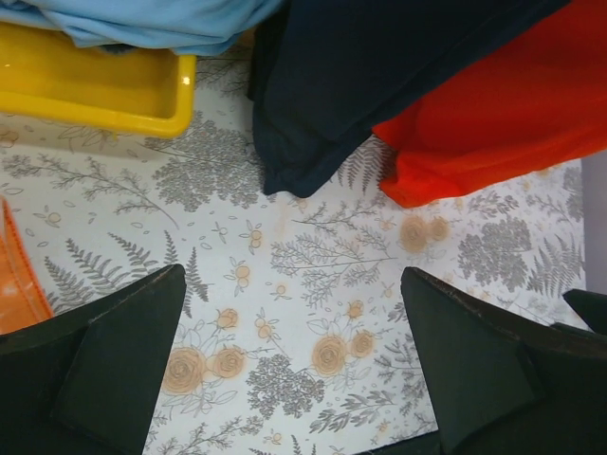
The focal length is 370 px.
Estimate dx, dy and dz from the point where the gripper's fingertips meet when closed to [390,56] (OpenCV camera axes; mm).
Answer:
(50, -108, 41)

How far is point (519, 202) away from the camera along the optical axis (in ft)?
1.740

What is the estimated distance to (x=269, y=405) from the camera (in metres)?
0.350

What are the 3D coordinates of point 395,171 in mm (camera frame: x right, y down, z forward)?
(111, -66, 412)

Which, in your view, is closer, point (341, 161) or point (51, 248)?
point (51, 248)

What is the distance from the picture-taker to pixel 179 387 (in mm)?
315

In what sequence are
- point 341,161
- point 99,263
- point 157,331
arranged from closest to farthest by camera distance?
point 157,331 < point 99,263 < point 341,161

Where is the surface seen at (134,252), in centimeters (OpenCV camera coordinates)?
(-13.3, 1.8, 30.4)

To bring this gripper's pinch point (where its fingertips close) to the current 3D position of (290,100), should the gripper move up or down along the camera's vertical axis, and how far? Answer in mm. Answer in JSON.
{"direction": "up", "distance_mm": 116}

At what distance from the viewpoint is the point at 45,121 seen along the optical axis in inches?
11.02

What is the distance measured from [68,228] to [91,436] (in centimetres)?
24.2

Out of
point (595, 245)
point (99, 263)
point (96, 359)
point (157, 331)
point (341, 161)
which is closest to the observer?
point (96, 359)

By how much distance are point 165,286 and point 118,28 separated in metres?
0.199

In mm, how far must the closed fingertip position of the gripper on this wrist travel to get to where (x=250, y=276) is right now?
204

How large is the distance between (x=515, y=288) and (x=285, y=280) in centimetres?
35.6

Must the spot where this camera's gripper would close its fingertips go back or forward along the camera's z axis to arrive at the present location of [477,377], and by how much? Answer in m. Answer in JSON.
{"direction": "back", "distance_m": 0.059}

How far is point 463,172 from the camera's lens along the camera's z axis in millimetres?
353

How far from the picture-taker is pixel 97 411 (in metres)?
0.086

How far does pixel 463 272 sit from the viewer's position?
1.552 ft

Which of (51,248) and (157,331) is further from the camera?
(51,248)

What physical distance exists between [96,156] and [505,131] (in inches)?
12.83

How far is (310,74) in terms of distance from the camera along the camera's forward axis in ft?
0.787

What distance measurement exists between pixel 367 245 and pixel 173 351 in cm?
22.3

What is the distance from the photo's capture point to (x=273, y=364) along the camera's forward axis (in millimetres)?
354

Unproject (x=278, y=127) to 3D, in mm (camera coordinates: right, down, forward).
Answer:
(-16, -91, 326)

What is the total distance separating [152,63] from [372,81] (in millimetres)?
201
